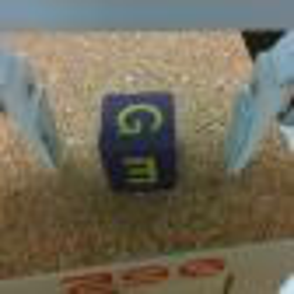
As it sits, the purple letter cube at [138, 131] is 3.6 cm tall.
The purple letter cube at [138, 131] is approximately 3.2 cm in width.
